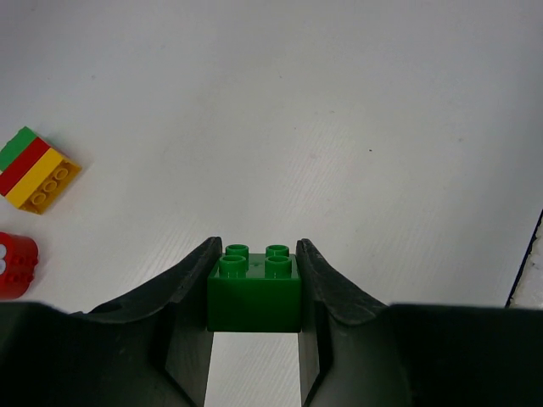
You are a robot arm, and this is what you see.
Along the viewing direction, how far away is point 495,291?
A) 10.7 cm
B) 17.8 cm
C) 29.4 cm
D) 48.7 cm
C) 29.4 cm
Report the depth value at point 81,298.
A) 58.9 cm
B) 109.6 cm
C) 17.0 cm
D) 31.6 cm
D) 31.6 cm
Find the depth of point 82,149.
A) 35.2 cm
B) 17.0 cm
A) 35.2 cm
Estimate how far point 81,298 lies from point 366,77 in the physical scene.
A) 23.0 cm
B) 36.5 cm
B) 36.5 cm
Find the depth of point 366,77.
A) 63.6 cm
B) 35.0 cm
B) 35.0 cm
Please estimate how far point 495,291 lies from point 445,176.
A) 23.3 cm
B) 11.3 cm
B) 11.3 cm
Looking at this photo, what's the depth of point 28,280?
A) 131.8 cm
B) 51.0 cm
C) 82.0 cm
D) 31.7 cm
D) 31.7 cm
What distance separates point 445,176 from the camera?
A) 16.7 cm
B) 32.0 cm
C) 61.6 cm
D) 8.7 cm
B) 32.0 cm
